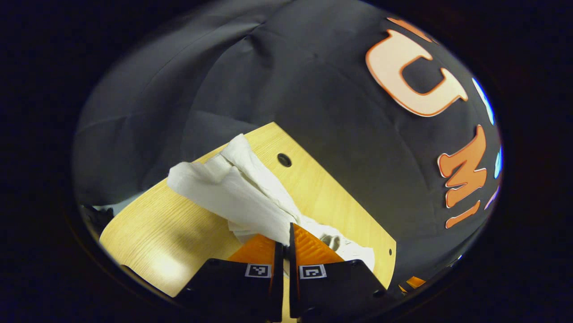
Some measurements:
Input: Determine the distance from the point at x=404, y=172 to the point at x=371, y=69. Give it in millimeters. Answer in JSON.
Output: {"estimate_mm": 437}
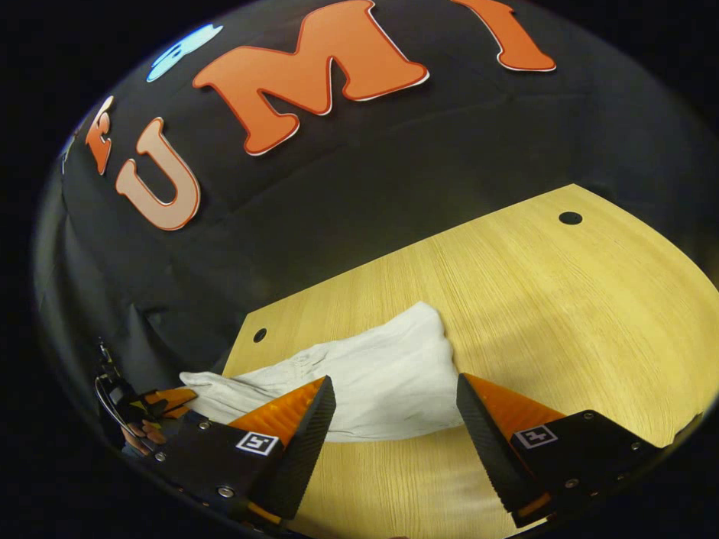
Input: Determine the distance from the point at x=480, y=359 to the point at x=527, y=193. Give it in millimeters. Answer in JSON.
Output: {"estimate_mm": 460}
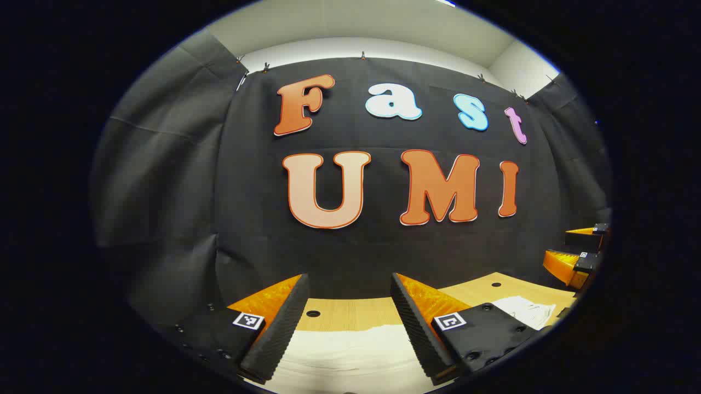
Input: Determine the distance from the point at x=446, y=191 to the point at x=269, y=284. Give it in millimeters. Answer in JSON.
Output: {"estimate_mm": 817}
